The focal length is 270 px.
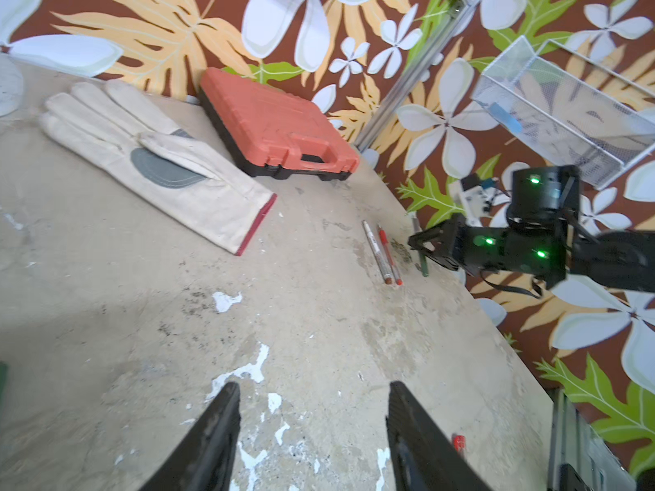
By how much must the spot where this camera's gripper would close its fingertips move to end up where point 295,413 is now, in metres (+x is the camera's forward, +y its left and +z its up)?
(0.149, 0.024, -0.090)

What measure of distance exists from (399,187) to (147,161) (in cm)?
64.8

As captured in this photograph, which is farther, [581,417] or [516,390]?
[581,417]

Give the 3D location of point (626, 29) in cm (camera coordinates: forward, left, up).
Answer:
(49.1, -50.9, 34.6)

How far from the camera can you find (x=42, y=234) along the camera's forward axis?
205 millimetres

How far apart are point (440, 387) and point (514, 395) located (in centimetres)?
20.6

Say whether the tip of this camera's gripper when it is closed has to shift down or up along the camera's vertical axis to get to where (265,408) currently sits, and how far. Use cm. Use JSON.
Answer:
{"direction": "down", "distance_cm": 8.0}

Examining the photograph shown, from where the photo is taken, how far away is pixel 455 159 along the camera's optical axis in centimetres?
69.1

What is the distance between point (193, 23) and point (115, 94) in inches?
6.21

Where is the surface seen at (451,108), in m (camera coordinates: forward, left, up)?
(0.685, -0.301, 0.315)

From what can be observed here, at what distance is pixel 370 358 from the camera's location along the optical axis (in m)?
0.34

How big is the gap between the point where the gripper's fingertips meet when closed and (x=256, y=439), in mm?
159

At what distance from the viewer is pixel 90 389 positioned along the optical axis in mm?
173

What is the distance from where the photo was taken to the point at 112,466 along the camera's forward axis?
16.0 centimetres

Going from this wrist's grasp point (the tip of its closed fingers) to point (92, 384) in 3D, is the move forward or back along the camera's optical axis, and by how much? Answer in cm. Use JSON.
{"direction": "forward", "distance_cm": 7.9}

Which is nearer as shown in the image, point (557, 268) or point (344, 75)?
point (557, 268)

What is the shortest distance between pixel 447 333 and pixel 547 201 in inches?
9.46

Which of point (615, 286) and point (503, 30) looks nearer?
point (615, 286)

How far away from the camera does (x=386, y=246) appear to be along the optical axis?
0.52 m

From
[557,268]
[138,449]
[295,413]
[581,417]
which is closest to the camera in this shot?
[138,449]

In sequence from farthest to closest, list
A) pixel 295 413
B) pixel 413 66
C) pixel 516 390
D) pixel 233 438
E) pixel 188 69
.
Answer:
1. pixel 413 66
2. pixel 516 390
3. pixel 188 69
4. pixel 295 413
5. pixel 233 438

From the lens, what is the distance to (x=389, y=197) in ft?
2.27

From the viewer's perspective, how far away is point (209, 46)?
1.368ft

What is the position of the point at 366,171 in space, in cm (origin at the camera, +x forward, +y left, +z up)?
(70.1, -9.7, 17.6)

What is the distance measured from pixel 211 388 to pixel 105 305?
0.334 feet

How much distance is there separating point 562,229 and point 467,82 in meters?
0.47

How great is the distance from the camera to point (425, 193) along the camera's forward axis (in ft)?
2.45
